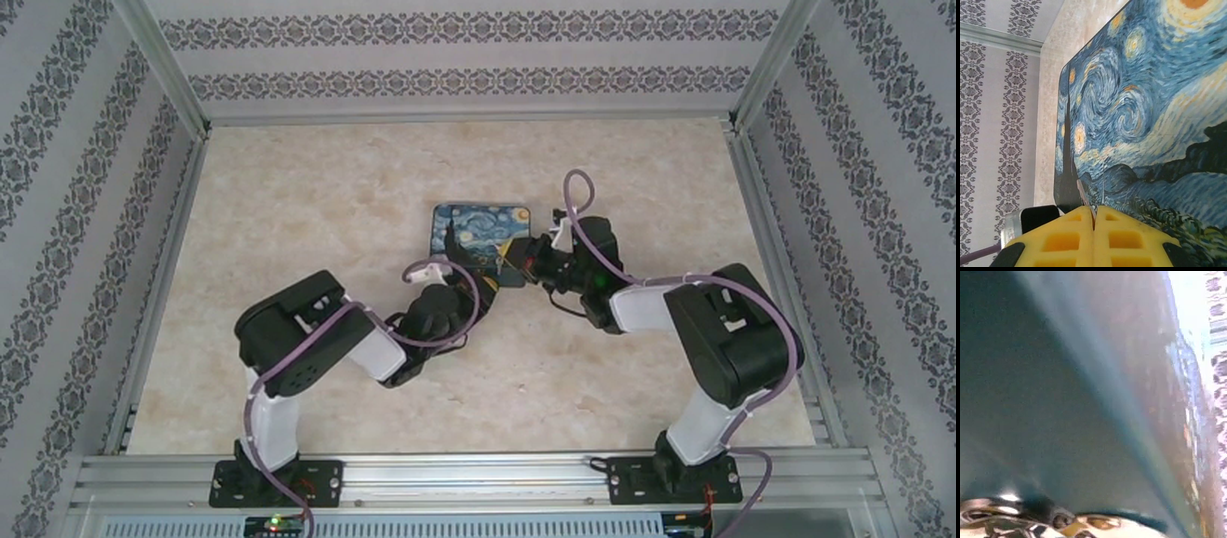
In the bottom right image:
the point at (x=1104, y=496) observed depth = 68 mm.
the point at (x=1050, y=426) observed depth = 49 mm.
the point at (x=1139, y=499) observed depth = 70 mm.
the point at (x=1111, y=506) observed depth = 72 mm.
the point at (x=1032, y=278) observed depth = 32 mm.
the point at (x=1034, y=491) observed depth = 67 mm.
